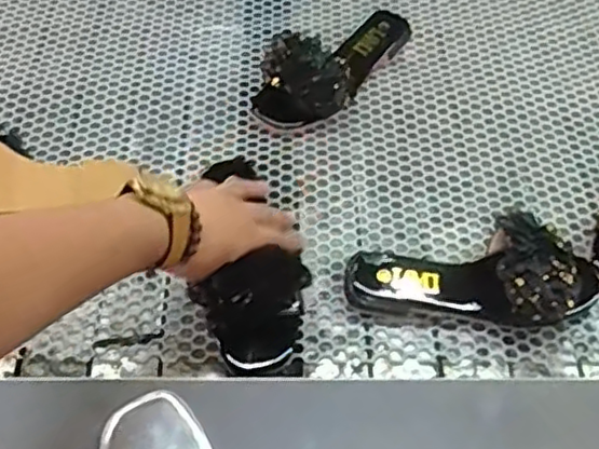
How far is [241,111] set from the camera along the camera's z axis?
0.866 m

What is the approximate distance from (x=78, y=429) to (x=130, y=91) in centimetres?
43.8

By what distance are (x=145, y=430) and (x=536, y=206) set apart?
48.0 cm

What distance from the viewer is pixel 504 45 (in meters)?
0.959

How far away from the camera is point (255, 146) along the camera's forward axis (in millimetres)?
840

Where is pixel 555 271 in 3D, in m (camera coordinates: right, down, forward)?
(0.239, 0.044, 0.684)

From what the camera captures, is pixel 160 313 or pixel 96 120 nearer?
pixel 160 313

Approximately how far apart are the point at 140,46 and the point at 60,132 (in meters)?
0.165

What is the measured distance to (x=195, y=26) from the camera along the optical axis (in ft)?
3.128

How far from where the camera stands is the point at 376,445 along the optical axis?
58.9 centimetres

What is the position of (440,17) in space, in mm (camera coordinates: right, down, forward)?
(191, -280, 985)

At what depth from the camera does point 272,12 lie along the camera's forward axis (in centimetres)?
97.5

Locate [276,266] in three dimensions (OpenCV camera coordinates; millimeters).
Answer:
(-21, 39, 677)

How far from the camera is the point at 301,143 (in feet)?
2.751

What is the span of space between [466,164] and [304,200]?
194 mm

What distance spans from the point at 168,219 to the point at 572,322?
0.404m

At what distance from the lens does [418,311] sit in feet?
2.331

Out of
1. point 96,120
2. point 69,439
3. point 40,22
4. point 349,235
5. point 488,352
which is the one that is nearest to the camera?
point 69,439

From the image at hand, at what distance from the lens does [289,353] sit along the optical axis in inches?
26.83

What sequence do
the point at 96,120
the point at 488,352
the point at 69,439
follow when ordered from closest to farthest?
the point at 69,439
the point at 488,352
the point at 96,120

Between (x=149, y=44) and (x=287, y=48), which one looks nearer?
(x=287, y=48)

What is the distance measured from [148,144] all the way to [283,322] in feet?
0.948
